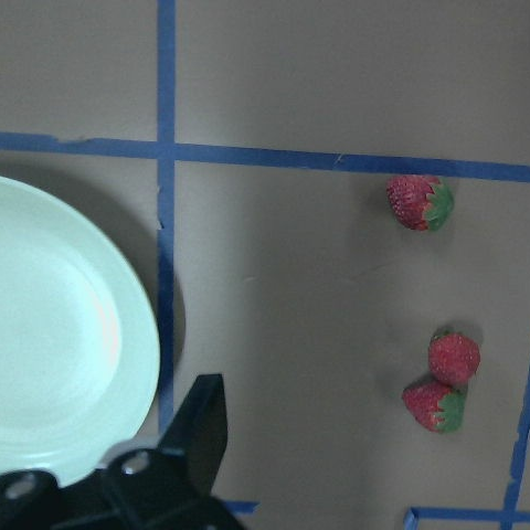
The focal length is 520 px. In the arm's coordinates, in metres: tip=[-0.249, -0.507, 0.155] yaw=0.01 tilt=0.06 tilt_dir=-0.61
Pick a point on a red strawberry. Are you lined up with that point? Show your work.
Red strawberry: pixel (422, 201)
Spot straight below the gripper: (353, 264)
Offset right in the image: about 0.035 m
Offset up in the image: about 0.041 m
Image right, in the arm's axes = (cos(yaw), sin(yaw)) = (cos(0.01), sin(0.01)) = (1.000, 0.010)
Image up, in the arm's axes = (-sin(yaw), cos(yaw)) = (-0.010, 1.000)
Move = offset right * image right + offset up * image up = 0.035 * (1.000, 0.010) + 0.041 * (-0.010, 1.000) = (0.035, 0.041) m
Target = tip + move = (-0.249, -0.507) + (0.035, 0.041) = (-0.214, -0.466) m
Length of the move = sqrt(0.035^2 + 0.041^2) = 0.054 m
Lined up (within 0.02 m)? 0.054 >= 0.02, so no
